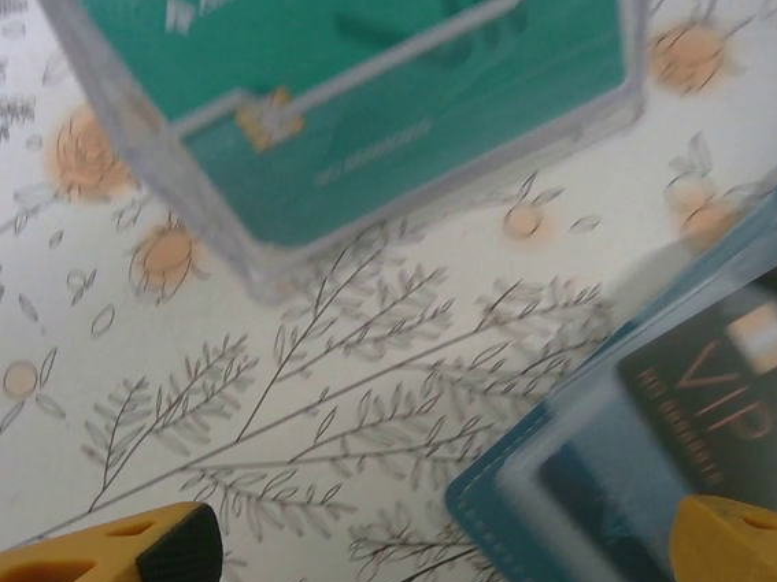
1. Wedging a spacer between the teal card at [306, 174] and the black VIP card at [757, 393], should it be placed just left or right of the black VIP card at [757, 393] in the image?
left
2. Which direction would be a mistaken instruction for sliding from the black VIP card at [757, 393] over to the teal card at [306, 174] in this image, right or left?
right
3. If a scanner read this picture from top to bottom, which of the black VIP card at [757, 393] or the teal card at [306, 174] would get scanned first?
the teal card
